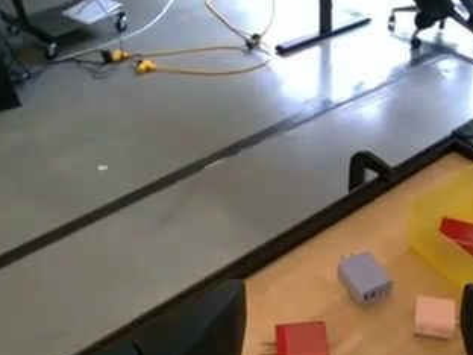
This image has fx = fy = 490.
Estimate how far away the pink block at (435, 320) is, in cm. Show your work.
Physical span ≈ 4.3 cm
Edges: (434, 335), (437, 297)
Span in pixels = √((437 - 434)² + (335 - 297)²) = 38 px
Depth = focal length · physical span / span in pixels = 490 · 4.3 / 38 = 55.4 cm
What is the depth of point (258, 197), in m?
2.007
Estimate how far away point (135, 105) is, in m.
2.549
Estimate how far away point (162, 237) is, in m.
1.849
